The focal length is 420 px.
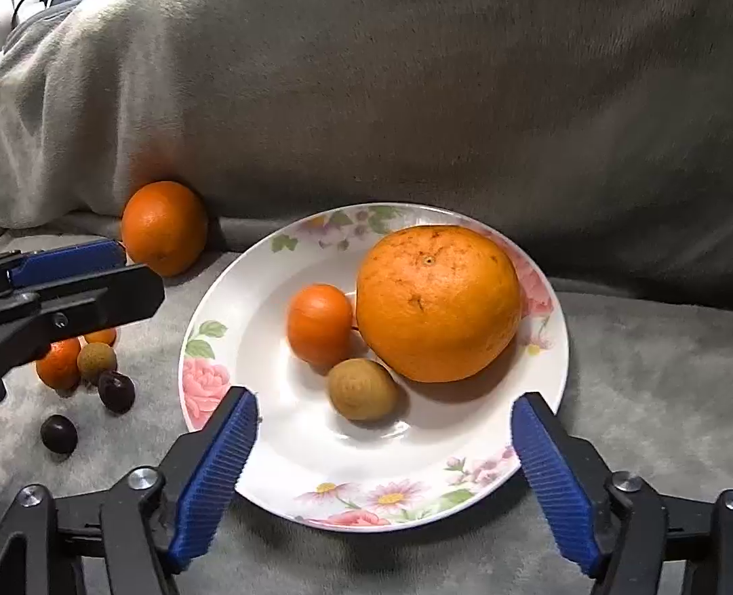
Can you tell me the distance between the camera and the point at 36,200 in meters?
0.305

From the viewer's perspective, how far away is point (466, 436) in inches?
6.33

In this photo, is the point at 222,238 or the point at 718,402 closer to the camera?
the point at 718,402

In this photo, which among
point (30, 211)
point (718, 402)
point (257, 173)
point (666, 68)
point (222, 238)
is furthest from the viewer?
point (30, 211)

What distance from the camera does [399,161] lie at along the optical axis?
211mm

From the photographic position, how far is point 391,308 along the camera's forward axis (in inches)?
6.33

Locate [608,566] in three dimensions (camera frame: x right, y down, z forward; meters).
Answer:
(0.042, 0.048, 0.053)

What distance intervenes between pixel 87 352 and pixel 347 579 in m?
0.195

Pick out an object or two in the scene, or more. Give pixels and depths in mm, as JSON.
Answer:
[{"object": "small tangerine", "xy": [321, 325], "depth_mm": 187}, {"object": "white floral plate", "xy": [304, 456], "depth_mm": 166}, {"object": "brown longan", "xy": [363, 390], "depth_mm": 168}]

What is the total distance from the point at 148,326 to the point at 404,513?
20.1cm

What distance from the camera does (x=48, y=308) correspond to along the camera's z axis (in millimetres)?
99

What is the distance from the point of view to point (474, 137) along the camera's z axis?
7.26 inches

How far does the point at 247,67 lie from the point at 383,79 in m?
0.070

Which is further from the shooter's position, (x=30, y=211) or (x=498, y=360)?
(x=30, y=211)

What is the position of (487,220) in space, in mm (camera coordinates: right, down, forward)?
(66, -42, 218)

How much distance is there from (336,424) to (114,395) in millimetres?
129

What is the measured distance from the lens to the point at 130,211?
0.827 feet

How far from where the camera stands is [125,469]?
0.591ft
